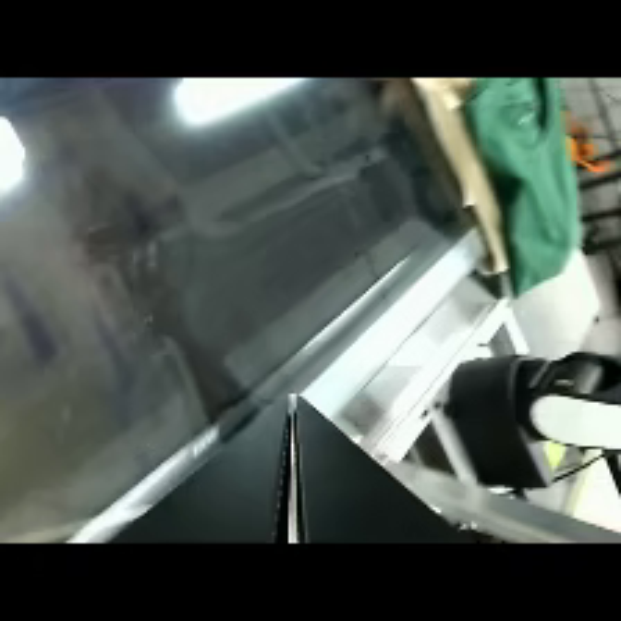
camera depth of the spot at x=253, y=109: 612 millimetres.
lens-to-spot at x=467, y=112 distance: 794 millimetres.
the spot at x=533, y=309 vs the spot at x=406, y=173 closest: The spot at x=406, y=173.
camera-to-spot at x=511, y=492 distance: 723 millimetres.
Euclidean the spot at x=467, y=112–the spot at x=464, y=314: 242 millimetres.
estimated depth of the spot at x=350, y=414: 615 millimetres.
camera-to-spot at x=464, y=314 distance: 806 millimetres.
